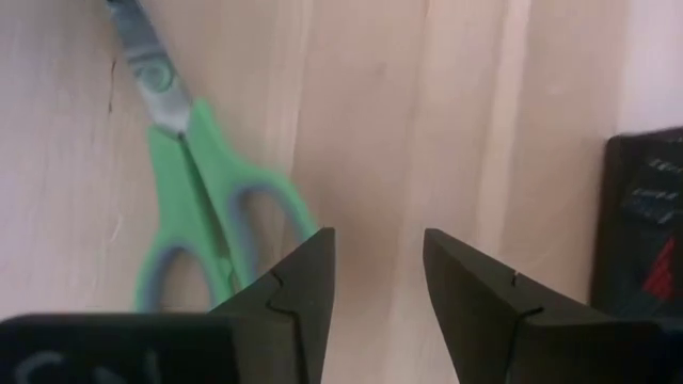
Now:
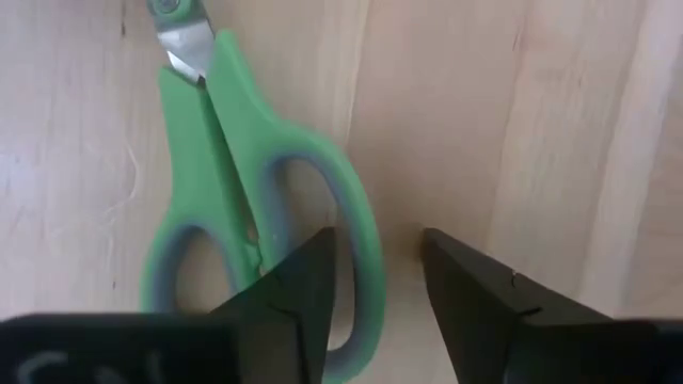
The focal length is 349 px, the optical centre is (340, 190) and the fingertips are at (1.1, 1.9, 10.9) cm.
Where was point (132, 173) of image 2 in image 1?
[115, 221]
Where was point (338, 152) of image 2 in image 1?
[288, 182]
